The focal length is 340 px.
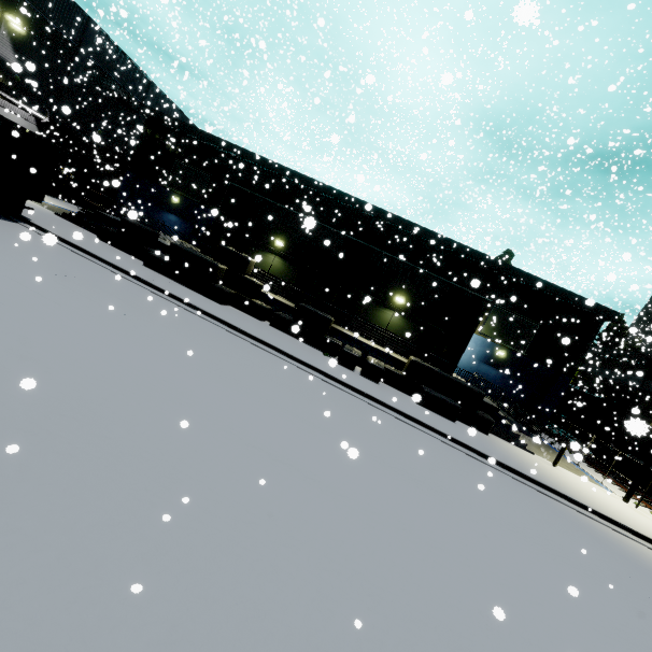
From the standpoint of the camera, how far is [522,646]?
16.6 ft

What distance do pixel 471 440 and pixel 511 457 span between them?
207cm

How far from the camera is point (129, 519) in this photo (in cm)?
405

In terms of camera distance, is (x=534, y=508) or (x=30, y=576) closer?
(x=30, y=576)

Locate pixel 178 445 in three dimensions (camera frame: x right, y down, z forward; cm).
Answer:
(-248, 200, 575)

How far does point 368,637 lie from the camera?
159 inches

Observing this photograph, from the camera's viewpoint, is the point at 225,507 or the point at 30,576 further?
the point at 225,507

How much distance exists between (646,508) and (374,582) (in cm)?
2189

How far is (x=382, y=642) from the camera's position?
13.4 ft

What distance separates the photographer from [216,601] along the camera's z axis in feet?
11.9

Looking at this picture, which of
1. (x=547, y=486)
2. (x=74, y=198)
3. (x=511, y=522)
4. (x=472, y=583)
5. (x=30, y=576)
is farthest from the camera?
(x=74, y=198)

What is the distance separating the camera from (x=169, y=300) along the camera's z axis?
1475cm

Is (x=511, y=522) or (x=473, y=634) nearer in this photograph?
(x=473, y=634)

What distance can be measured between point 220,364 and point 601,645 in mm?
9993

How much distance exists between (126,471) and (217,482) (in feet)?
4.30

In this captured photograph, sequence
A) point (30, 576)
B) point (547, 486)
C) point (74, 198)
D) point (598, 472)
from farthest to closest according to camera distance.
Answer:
point (74, 198) > point (598, 472) > point (547, 486) > point (30, 576)

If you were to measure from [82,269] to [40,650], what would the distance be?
13.7 m

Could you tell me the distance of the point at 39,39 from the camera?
85.3 feet

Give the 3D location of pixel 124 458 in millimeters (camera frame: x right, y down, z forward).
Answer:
(-2893, 1899, 4919)

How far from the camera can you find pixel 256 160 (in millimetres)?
28414

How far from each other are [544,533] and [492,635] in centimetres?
587

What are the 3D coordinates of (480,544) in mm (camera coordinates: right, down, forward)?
(3222, 4575, 7284)

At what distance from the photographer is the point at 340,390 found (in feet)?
45.4
